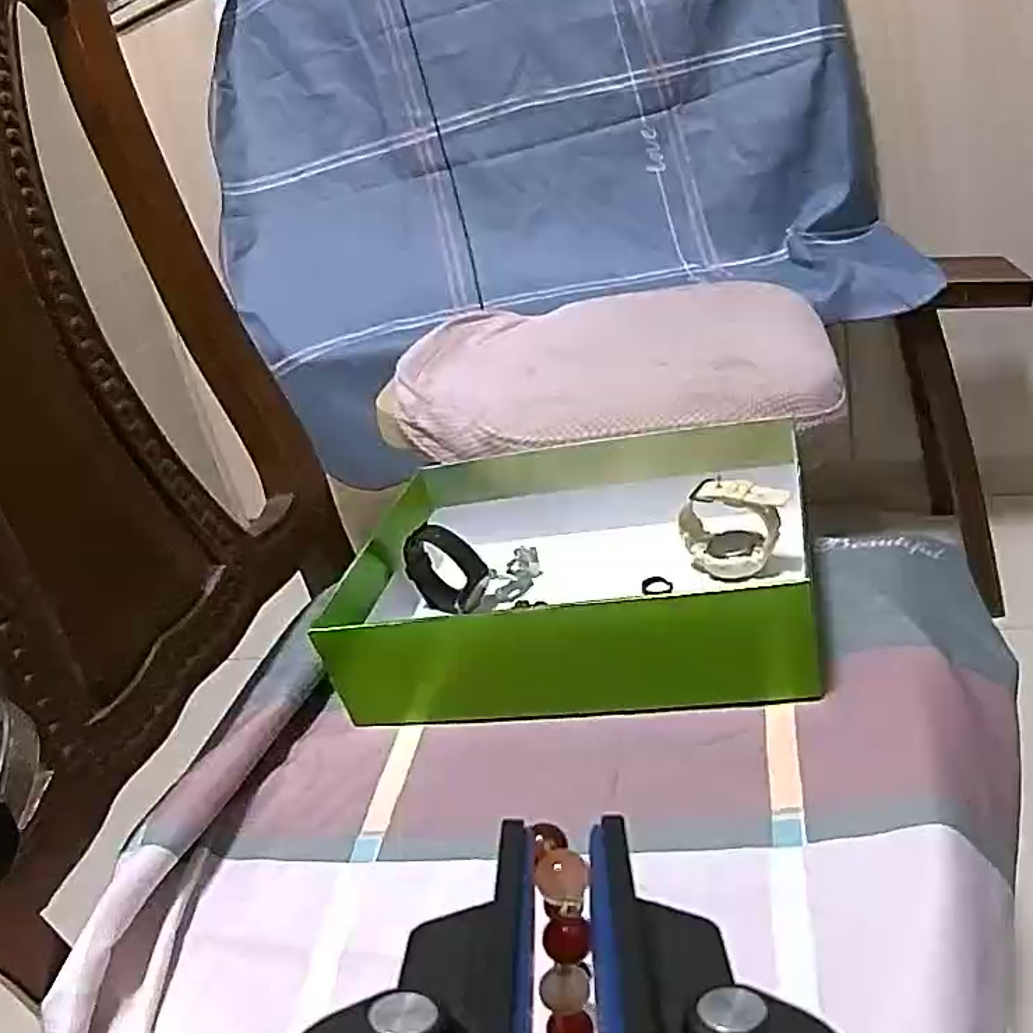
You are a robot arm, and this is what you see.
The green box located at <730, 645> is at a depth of 16.6 in.
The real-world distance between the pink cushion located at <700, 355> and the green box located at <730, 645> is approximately 14.0 in.
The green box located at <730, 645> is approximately 12.0 in in width.
